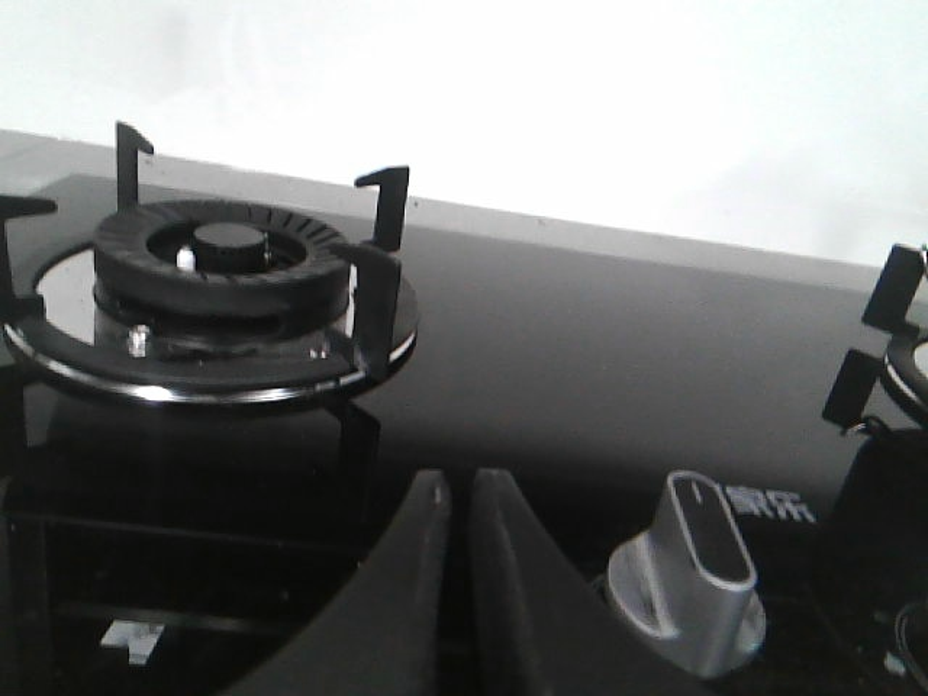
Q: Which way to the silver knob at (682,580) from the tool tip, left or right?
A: Right
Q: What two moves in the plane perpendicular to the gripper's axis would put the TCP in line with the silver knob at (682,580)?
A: Right by 0.05 m / down by 0.05 m
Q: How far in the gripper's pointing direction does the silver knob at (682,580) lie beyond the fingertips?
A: 0.04 m
